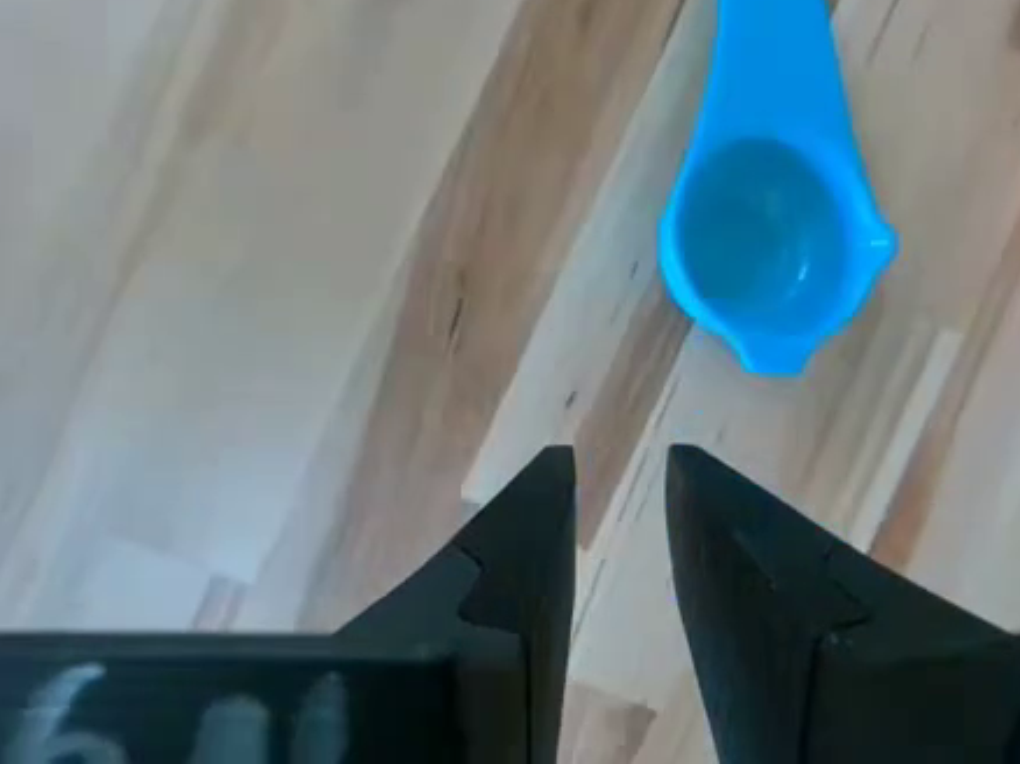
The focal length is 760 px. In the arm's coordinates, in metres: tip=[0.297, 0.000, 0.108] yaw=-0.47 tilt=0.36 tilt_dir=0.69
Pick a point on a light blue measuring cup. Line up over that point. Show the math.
Light blue measuring cup: pixel (774, 236)
Where the gripper would land: (535, 406)
Error right in the image ≈ 0.072 m
Error up in the image ≈ 0.051 m
Image right, in the arm's axes = (cos(yaw), sin(yaw)) = (cos(-0.47), sin(-0.47)) = (0.892, -0.453)
Image up, in the arm's axes = (-sin(yaw), cos(yaw)) = (0.453, 0.892)
Move = error right × image right + error up × image up = 0.072 × (0.892, -0.453) + 0.051 × (0.453, 0.892) = (0.087, 0.013) m
New position = tip + move = (0.297, 0.000) + (0.087, 0.013) = (0.384, 0.013) m
Distance to move = √(0.087² + 0.013²) = 0.088 m
Lined up before the move (within 0.02 m)? 0.088 ≥ 0.02, so no
